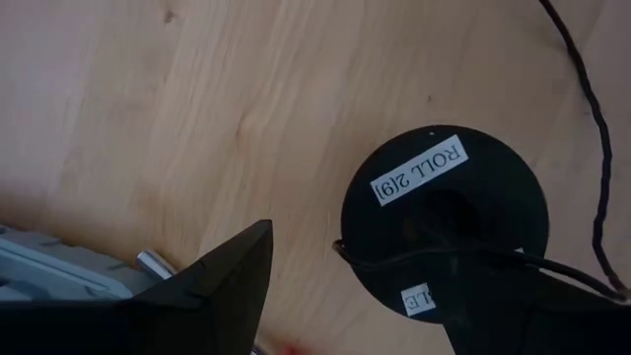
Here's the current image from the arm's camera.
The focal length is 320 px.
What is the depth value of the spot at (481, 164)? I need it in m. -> Roughly 0.098 meters.
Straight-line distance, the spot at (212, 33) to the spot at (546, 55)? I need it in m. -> They're about 0.148 meters apart.
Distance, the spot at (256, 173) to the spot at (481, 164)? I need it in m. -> I get 0.096 meters.
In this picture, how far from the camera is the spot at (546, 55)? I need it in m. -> Estimated at 0.131 meters.
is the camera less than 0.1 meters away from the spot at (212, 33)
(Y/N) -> N
